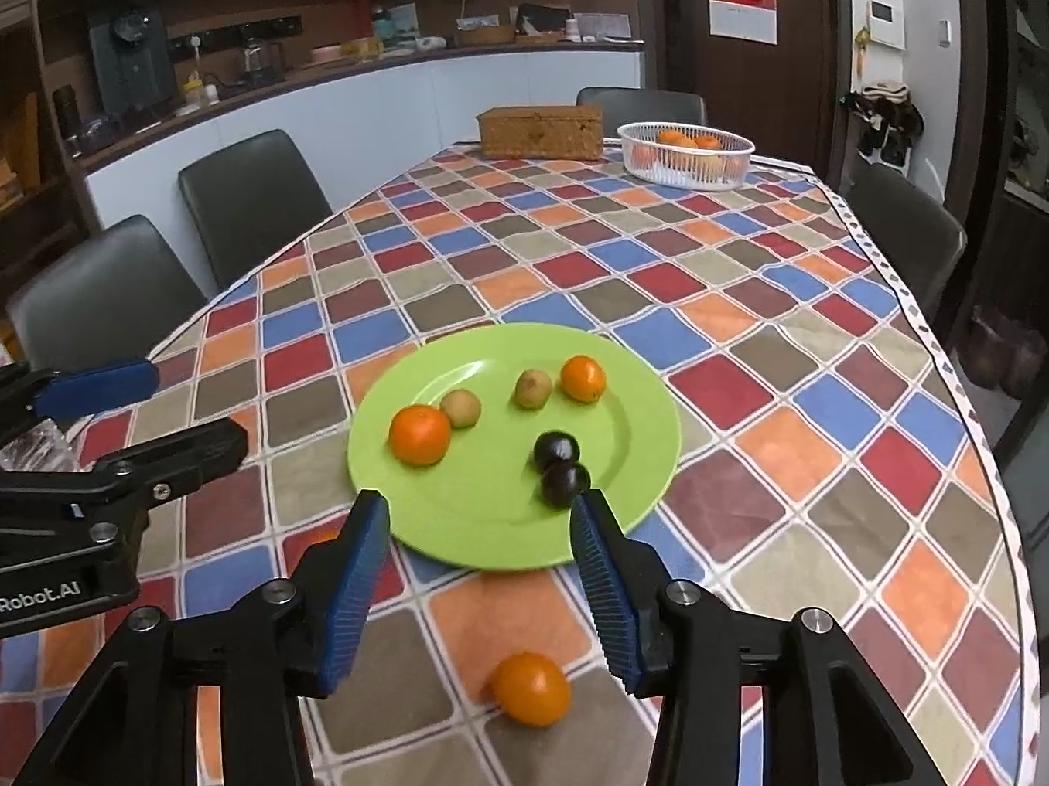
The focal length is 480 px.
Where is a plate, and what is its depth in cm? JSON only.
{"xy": [474, 508], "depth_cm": 27.6}
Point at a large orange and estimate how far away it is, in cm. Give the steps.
Position in the image: (418, 438)
Endpoints: (415, 466), (423, 405)
Span in the image = sqrt((423 - 415)**2 + (466 - 405)**2) = 62 px
Physical span ~ 3.9 cm
Depth = focal length * physical span / span in the image = 480 * 3.9 / 62 = 30.2 cm
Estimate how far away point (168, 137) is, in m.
0.826
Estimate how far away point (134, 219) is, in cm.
72.9
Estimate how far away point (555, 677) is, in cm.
17.5
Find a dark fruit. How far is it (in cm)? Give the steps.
Position in the image: (565, 480)
Endpoints: (545, 501), (582, 465)
Span in the image = sqrt((582 - 545)**2 + (501 - 465)**2) = 52 px
Physical span ~ 2.9 cm
Depth = focal length * physical span / span in the image = 480 * 2.9 / 52 = 26.8 cm
